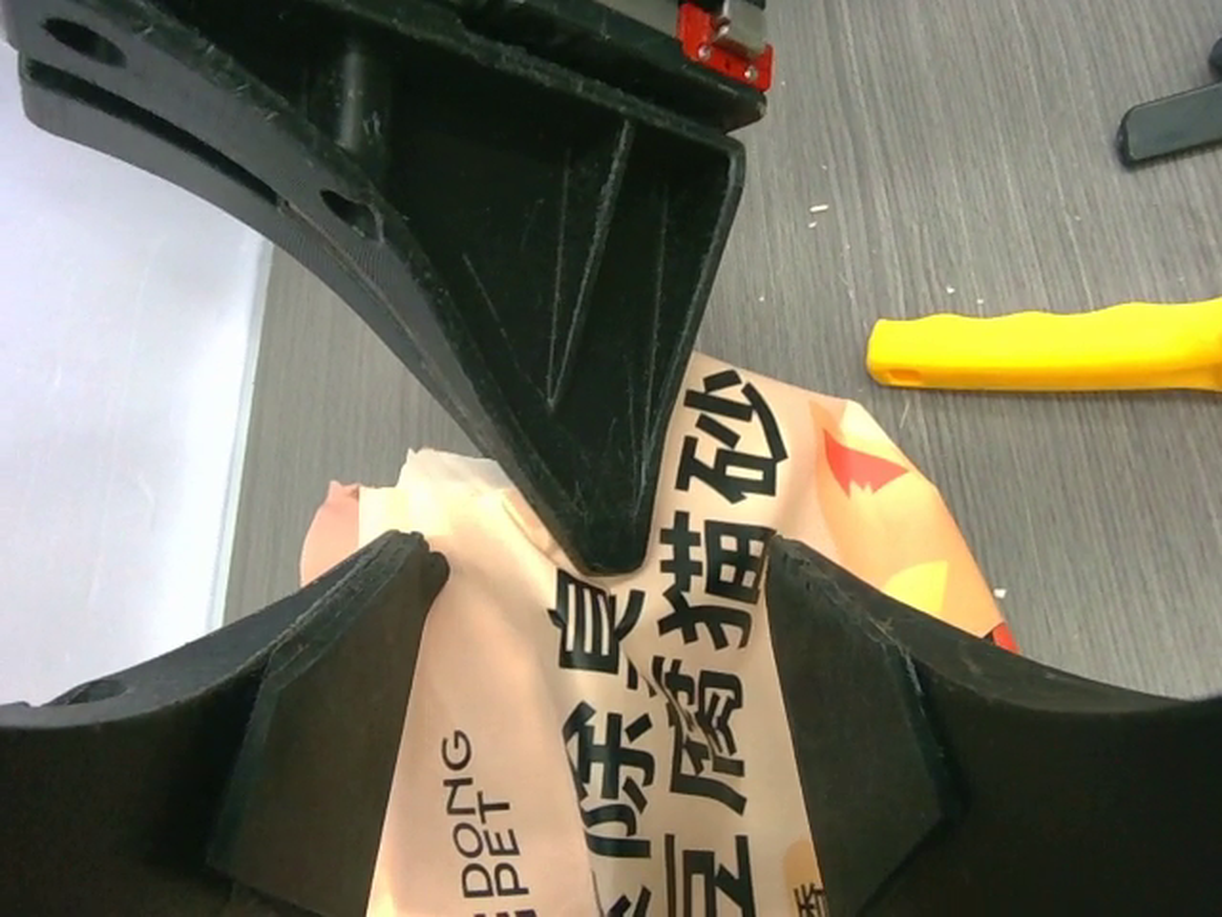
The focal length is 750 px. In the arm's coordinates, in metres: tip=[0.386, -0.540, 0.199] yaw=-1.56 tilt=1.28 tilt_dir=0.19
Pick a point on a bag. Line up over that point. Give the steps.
Bag: at (596, 755)
Spot straight below the gripper: (826, 641)
Offset right in the image ≈ 0.003 m
Offset up in the image ≈ -0.037 m
Image right, in the arm's axes = (cos(yaw), sin(yaw)) = (cos(-1.56), sin(-1.56)) = (0.011, -1.000)
Image up, in the arm's axes = (-sin(yaw), cos(yaw)) = (1.000, 0.011)
Move = offset right × image right + offset up × image up = 0.003 × (0.011, -1.000) + (-0.037) × (1.000, 0.011) = (-0.037, -0.003) m
New position = tip + move = (0.386, -0.540) + (-0.037, -0.003) = (0.349, -0.543) m
Length of the move = √((-0.037)² + (-0.003)²) = 0.037 m
Lined up before moving (within 0.02 m)? 0.037 ≥ 0.02, so no
